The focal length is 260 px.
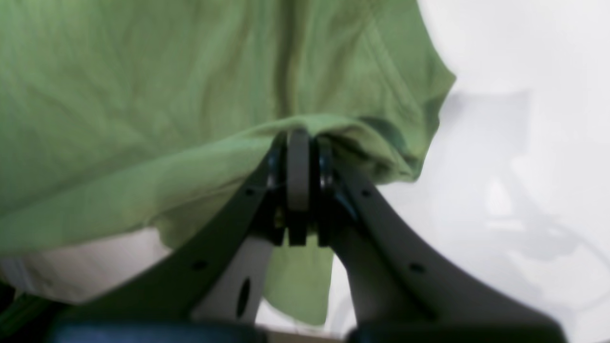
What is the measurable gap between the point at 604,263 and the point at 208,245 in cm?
20.6

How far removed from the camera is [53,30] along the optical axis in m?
0.221

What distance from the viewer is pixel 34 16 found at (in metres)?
0.223

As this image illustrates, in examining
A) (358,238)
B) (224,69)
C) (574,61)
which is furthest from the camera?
(224,69)

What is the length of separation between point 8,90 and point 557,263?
1.539 feet

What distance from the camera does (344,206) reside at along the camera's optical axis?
0.264ft

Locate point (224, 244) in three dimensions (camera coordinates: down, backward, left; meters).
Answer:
(0.018, -0.064, 0.020)

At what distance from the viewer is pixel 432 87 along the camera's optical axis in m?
0.137

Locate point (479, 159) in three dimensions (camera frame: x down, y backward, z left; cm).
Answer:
(-0.7, -14.5, -9.7)

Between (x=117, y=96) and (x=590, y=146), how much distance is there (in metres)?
0.309

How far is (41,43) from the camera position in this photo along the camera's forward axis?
231 mm

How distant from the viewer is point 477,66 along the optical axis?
0.426 ft

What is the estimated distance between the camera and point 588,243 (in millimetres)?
140

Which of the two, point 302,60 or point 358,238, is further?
point 302,60

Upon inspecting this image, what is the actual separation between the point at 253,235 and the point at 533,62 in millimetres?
148

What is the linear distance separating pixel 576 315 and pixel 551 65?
151 mm

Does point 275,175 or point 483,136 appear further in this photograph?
point 483,136

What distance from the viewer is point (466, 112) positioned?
5.46 inches

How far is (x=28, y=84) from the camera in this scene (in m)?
0.247

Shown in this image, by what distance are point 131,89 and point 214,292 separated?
21.6 centimetres

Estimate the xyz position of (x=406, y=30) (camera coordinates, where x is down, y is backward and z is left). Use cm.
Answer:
(-7.2, -13.4, -5.2)

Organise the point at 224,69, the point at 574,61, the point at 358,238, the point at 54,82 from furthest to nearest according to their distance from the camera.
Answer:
the point at 54,82 > the point at 224,69 > the point at 574,61 > the point at 358,238

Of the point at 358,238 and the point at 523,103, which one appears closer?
the point at 358,238
